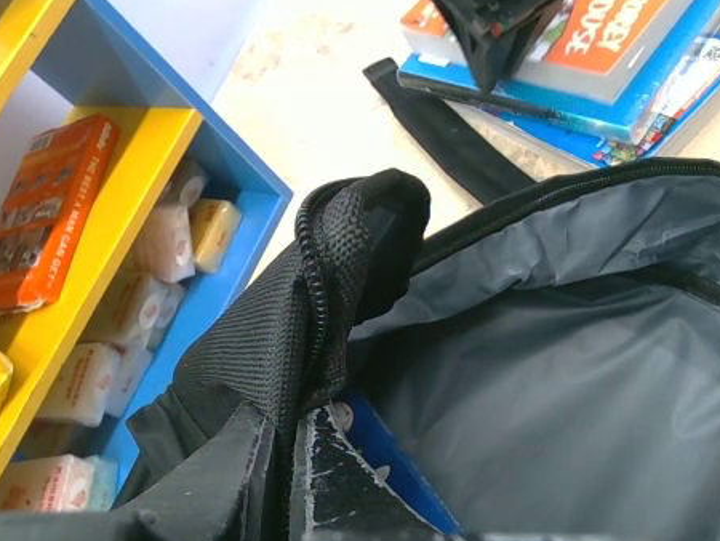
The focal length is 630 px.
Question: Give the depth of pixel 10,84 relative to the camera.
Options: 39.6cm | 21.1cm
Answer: 39.6cm

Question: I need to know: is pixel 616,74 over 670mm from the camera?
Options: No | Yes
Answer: No

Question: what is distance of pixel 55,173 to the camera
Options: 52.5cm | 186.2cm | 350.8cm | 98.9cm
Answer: 52.5cm

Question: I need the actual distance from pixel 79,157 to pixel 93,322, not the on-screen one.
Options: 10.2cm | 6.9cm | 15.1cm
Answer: 15.1cm

